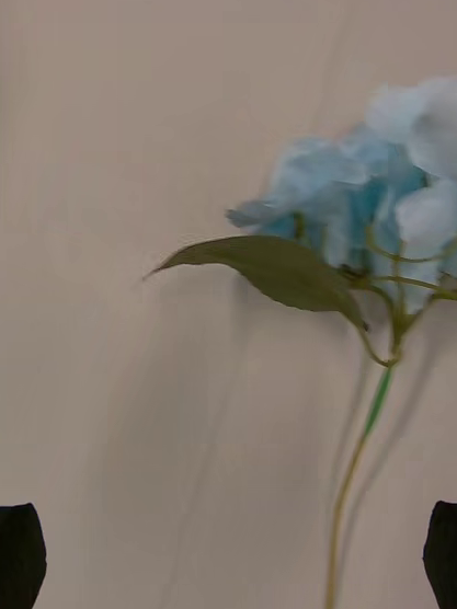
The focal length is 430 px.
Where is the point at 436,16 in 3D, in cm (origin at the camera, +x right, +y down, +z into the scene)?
(10.2, -14.1, 21.0)

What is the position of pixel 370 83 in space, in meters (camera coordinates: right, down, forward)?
(0.074, -0.115, 0.222)

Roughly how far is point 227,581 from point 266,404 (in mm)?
106

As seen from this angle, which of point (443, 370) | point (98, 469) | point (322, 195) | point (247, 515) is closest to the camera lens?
point (322, 195)

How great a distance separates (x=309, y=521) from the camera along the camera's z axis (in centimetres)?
22.7

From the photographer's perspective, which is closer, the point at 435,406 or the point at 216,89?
the point at 435,406

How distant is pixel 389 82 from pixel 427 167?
100 mm

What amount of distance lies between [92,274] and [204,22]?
0.18 meters

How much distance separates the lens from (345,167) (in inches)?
6.25

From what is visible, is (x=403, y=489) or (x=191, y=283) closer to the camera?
(x=403, y=489)

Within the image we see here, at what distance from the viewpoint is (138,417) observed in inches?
10.88

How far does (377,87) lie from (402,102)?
63 mm

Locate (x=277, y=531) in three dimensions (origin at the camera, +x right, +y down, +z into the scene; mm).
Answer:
(27, 124, 234)

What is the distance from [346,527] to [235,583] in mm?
77

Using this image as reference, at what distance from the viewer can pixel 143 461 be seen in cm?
27.4

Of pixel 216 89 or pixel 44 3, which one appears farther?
pixel 44 3

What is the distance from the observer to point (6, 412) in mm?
330

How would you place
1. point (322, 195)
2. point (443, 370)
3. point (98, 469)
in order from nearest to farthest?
point (322, 195), point (443, 370), point (98, 469)

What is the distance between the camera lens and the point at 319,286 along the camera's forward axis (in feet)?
0.60

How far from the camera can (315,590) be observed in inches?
8.84

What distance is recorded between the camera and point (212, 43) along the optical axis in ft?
0.86

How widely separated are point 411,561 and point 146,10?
362 mm

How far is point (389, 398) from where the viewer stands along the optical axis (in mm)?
213
